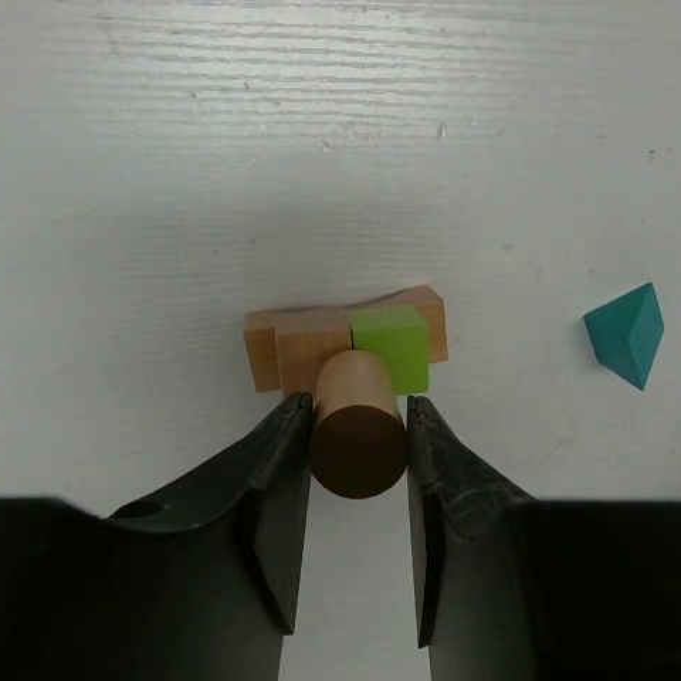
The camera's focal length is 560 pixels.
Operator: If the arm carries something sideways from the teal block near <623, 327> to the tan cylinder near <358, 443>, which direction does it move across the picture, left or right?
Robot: left
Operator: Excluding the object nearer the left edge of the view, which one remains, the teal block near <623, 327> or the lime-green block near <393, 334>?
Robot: the teal block
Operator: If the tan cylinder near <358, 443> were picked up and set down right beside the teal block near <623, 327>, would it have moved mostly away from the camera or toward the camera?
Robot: away from the camera
